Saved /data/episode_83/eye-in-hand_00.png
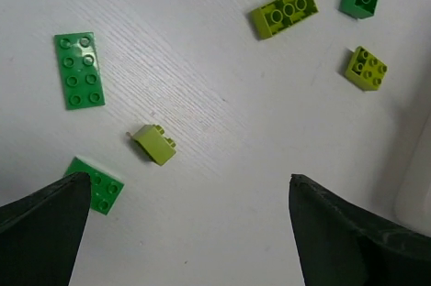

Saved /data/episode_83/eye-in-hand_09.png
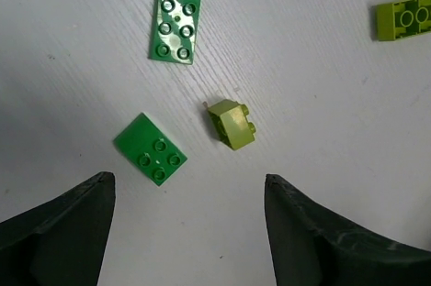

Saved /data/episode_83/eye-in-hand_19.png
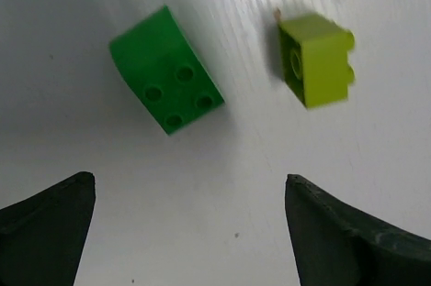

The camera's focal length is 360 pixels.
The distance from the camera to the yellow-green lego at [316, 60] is 146 millimeters.
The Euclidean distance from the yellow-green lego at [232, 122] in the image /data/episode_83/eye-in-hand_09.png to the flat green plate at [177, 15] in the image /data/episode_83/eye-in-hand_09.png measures 89 millimeters.
